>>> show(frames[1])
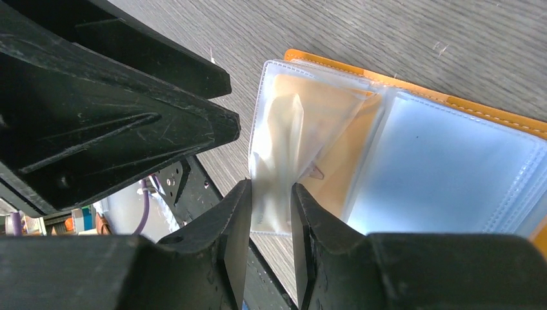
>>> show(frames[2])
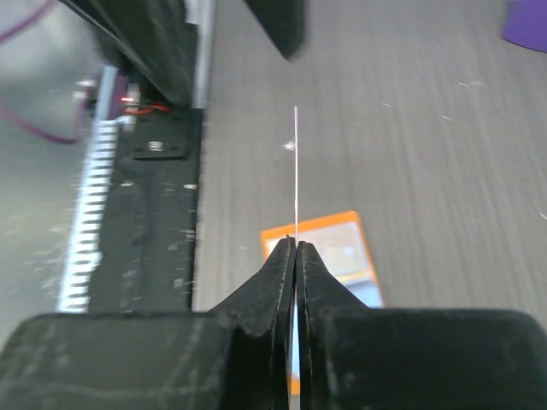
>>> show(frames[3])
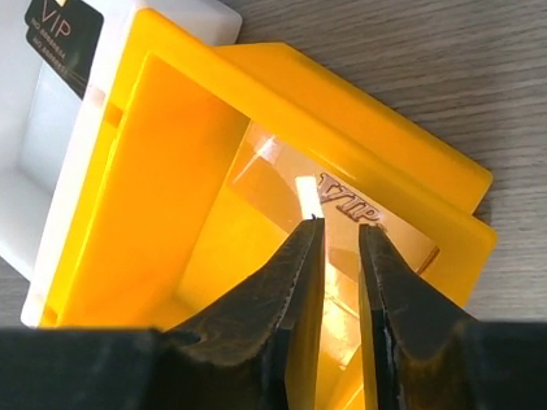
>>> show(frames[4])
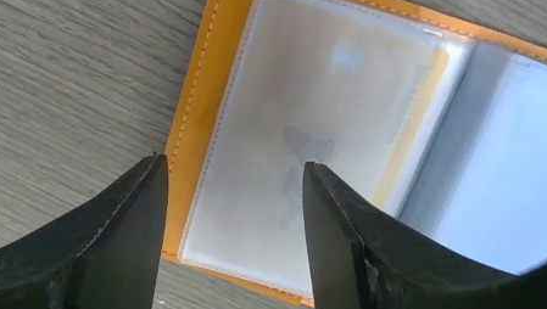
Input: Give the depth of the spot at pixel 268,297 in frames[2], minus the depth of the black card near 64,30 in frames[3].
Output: -17.6 centimeters
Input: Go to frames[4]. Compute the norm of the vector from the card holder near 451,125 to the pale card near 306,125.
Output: about 4.1 centimeters
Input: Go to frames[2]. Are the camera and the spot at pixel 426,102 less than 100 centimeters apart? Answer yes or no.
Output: yes
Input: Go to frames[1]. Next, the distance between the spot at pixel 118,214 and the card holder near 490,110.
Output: about 65.1 centimeters
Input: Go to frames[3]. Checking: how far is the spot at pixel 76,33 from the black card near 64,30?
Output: about 0.7 centimeters
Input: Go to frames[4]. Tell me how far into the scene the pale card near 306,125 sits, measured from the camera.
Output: about 15.9 centimeters
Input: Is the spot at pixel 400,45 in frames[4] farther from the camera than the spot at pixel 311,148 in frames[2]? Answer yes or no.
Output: no
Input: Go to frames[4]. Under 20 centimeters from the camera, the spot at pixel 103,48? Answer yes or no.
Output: yes
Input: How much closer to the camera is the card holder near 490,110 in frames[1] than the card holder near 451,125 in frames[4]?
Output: 4.5 centimeters
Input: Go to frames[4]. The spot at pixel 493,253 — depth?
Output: about 16.6 centimeters
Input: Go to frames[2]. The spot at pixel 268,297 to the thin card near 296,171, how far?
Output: about 33.3 centimeters
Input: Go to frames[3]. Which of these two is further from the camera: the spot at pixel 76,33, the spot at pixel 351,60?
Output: the spot at pixel 76,33
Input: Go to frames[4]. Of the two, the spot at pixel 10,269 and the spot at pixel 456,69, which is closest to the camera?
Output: the spot at pixel 10,269
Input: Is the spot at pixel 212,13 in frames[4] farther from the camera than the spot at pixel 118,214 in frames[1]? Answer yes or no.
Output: no
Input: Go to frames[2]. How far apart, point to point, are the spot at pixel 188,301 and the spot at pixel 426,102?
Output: about 35.2 centimeters
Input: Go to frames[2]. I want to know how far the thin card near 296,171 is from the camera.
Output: about 41.4 centimeters
